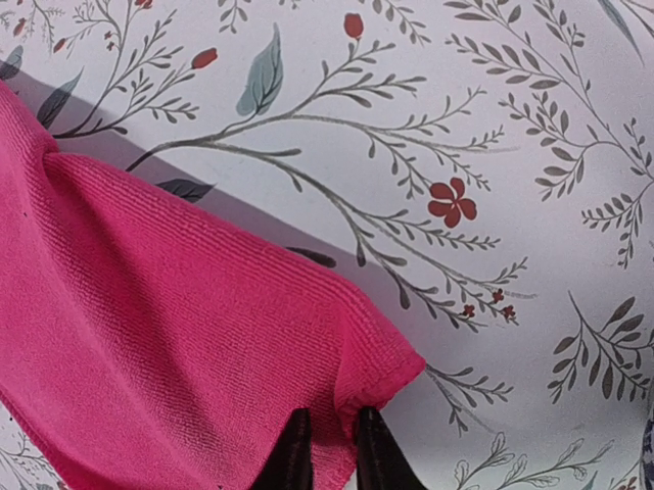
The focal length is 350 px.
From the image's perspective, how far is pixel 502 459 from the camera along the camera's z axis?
0.10 m

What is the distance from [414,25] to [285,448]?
124 mm

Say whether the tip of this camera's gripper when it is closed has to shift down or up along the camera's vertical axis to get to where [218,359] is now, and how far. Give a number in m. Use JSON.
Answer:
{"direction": "up", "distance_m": 0.017}

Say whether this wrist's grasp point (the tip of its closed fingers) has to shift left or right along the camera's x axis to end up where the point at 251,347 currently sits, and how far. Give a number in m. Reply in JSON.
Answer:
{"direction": "left", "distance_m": 0.024}

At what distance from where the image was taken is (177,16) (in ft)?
0.33

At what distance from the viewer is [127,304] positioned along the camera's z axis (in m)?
0.09

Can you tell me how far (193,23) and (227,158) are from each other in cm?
5.5

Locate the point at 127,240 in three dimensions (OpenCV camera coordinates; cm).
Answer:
(-6.2, -0.1, 9.5)

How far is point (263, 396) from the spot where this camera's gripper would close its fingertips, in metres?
0.02

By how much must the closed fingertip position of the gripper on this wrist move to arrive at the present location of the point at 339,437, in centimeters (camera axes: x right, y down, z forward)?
(0.2, 0.6, 0.0)

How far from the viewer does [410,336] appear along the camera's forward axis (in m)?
0.10

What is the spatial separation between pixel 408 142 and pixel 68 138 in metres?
0.13

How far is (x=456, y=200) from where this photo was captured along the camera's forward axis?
0.314 feet

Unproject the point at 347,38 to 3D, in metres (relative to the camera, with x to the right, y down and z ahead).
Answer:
(0.006, -0.064, 0.096)

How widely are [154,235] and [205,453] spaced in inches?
2.95

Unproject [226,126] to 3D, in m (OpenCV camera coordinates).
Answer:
(-0.032, -0.036, 0.101)

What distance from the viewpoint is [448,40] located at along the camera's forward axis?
0.09 meters

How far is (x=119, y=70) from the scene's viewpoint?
4.09 inches

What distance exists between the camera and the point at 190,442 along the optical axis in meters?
0.10

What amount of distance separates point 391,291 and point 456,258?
2.1cm

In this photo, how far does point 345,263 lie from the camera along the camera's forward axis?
0.327 ft

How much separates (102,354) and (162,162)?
67 mm
